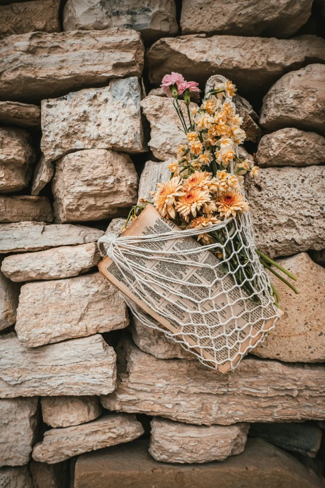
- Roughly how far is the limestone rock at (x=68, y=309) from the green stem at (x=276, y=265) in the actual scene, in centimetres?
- 37 centimetres.
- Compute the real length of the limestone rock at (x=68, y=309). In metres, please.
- 0.19 metres.
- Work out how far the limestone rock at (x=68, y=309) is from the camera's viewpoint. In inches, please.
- 28 inches.
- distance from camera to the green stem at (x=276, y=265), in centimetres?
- 65 centimetres.
